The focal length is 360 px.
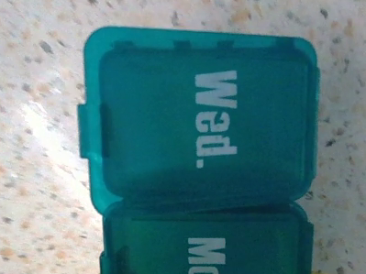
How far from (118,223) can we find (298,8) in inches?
2.98

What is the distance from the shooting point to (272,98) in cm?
6.5

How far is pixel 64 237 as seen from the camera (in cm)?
11.5

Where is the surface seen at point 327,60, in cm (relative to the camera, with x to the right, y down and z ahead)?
(4.0, -2.2, 9.9)

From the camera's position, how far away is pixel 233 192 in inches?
2.62

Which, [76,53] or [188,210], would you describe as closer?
[188,210]

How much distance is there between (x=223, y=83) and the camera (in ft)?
0.21

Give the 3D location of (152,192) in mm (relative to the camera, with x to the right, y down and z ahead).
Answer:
(-6, 10, 67)

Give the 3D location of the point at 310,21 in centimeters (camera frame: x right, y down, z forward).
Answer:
(3.6, -3.2, 9.9)

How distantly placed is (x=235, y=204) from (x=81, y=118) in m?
0.03

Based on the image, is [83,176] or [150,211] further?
[83,176]

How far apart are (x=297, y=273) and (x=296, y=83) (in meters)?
0.04

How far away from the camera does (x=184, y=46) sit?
2.54 inches

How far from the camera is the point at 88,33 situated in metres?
0.11

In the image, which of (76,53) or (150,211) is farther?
(76,53)

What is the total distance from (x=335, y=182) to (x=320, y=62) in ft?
0.11

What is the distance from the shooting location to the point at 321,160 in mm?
100

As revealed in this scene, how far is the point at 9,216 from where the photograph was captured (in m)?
0.12

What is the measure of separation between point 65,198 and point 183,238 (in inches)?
2.38

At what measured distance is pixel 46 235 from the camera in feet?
0.38
